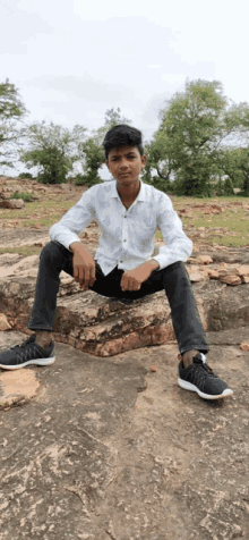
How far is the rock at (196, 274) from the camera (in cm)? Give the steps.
Edge pixels: (188, 273), (207, 273)
Actual size ≈ 17.8 cm
Size in the image = 207 - 188 = 19 px
Focal length ≈ 370 px
Distance from the camera = focal length × actual size / size in the image = 370 × 17.8 / 19 = 346.6 cm
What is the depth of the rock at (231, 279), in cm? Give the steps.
Edge pixels: (220, 280), (241, 280)
Actual size ≈ 19.8 cm
Size in the image = 241 - 220 = 21 px
Distance from the camera = focal length × actual size / size in the image = 370 × 19.8 / 21 = 348.9 cm
